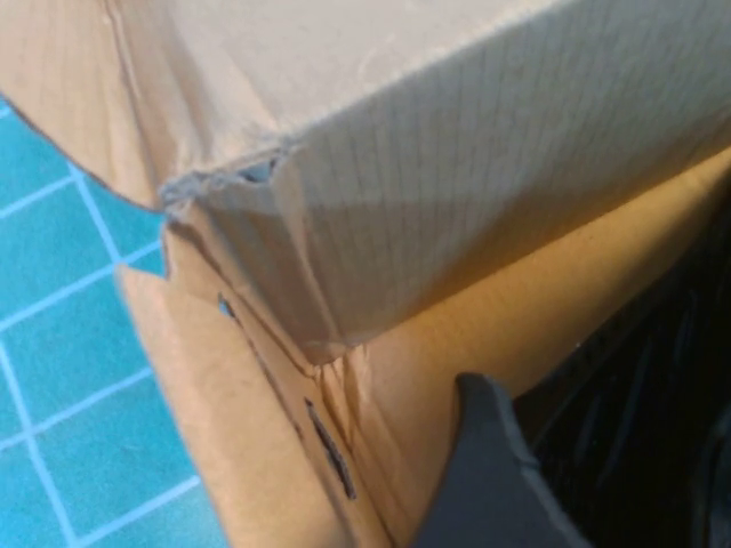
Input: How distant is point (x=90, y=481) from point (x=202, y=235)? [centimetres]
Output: 14
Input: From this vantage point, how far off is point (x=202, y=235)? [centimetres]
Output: 11
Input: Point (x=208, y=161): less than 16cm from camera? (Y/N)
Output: Y
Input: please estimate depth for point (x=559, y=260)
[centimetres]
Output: 22
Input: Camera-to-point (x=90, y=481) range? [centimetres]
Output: 22
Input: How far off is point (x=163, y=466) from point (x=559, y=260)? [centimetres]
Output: 14
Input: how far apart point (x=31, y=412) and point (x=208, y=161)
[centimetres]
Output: 16
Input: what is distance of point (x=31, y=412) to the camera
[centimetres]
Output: 23
